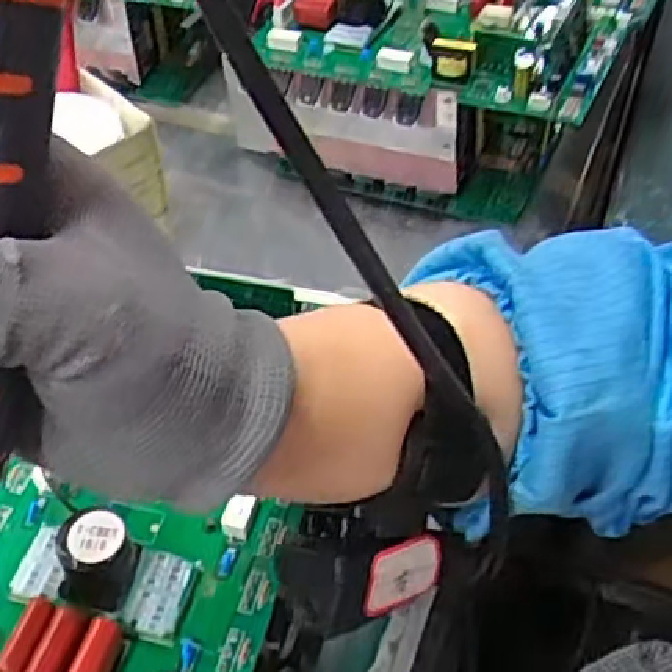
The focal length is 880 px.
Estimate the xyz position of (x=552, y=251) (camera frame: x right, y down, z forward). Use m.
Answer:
(0.084, -0.033, 0.351)

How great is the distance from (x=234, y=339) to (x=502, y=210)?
0.430 metres

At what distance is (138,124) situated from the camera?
0.522 m

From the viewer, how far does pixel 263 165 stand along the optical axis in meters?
0.649

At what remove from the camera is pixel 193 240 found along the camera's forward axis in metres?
0.587

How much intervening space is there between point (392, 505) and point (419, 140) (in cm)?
33.8

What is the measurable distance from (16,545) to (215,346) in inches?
6.41

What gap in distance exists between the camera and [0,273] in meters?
0.171

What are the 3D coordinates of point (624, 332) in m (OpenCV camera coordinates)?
(0.098, -0.001, 0.311)

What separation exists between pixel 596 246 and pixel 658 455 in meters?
0.083

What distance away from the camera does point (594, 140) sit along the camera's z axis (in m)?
0.658

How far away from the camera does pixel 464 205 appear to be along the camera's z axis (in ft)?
2.019

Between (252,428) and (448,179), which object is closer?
(252,428)

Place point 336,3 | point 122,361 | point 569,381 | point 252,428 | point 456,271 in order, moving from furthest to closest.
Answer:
point 336,3 > point 456,271 > point 569,381 > point 252,428 > point 122,361

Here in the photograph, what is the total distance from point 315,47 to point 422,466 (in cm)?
37.2

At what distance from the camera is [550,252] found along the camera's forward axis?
13.70 inches

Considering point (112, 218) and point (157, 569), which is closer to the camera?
point (112, 218)

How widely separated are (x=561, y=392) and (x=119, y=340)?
162 mm

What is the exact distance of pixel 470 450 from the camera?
29.3 cm

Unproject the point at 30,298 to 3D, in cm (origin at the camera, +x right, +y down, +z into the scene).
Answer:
(-6.3, -0.8, 17.5)

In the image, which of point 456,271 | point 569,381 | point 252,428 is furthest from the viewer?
point 456,271

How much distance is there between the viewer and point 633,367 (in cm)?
31.2

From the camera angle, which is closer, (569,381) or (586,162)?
(569,381)
